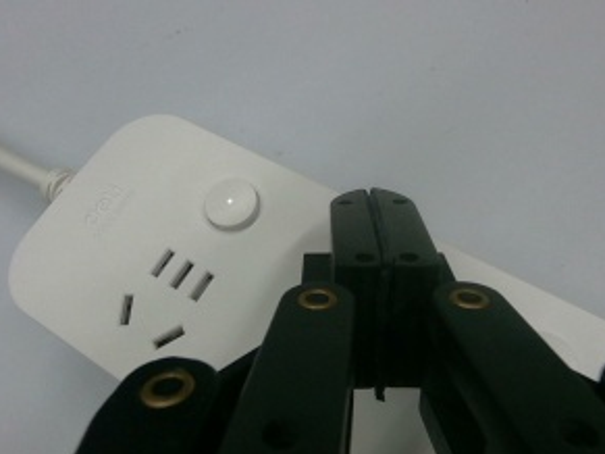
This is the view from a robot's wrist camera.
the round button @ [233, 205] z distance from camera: 12 cm.
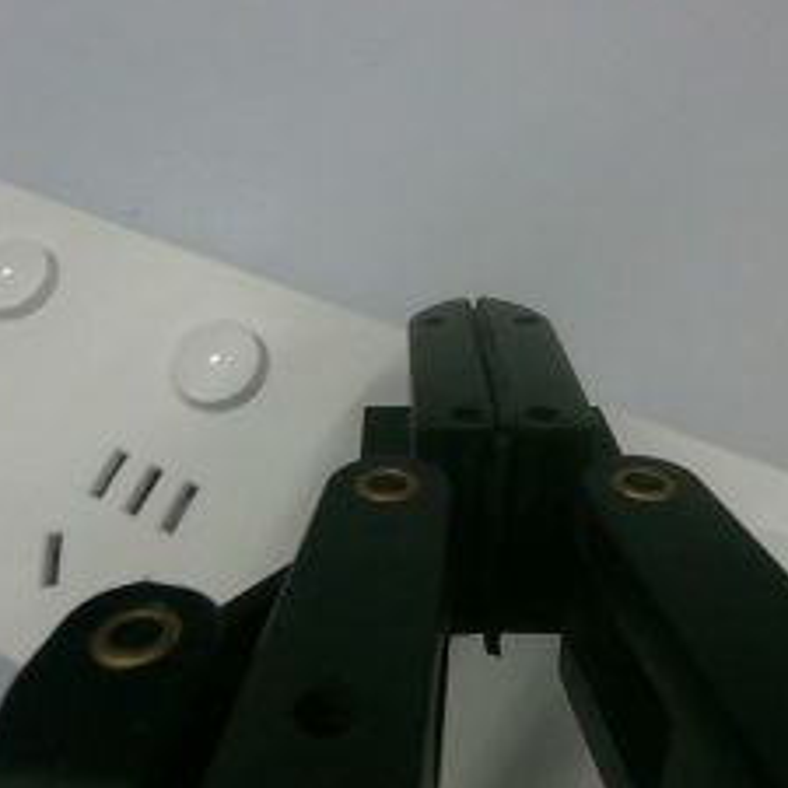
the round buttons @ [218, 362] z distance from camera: 12 cm.
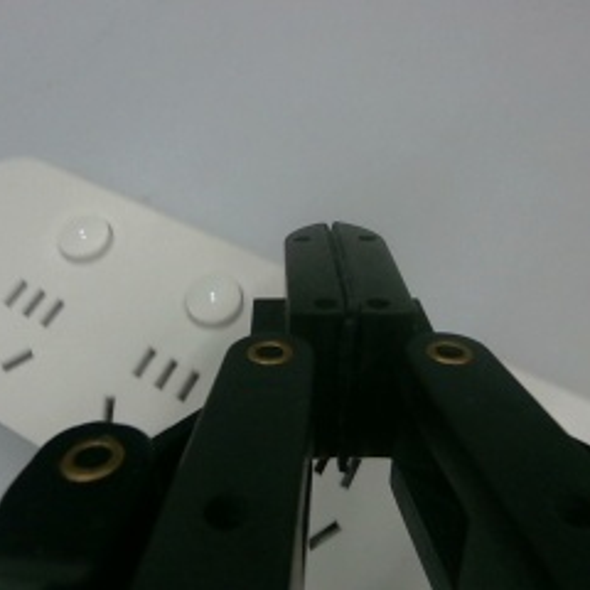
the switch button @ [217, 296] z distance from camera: 14 cm.
